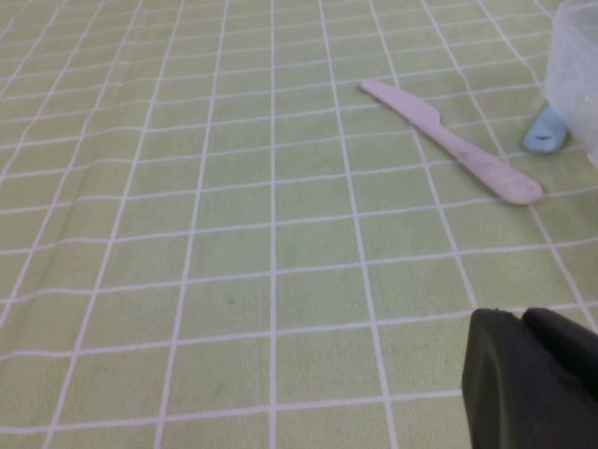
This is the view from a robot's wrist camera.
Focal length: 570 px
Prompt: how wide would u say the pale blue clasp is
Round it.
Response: 1 inch

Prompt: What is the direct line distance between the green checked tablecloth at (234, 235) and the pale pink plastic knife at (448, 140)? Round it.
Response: 6 inches

